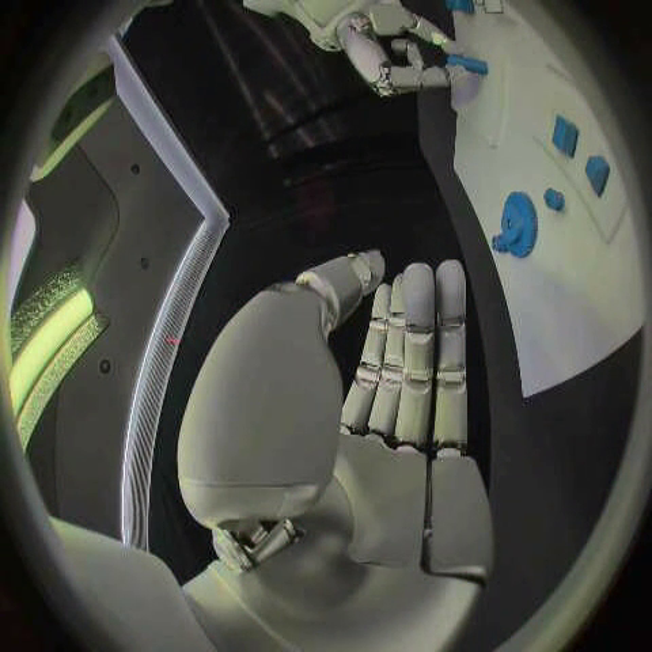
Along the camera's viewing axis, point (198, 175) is 1.052 m out.
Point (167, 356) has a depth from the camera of 0.900 m.
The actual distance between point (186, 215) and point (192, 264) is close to 0.340 m.
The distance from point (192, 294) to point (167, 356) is 0.388 m.
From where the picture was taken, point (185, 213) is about 1.086 m away.
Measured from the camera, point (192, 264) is 1.127 m away.
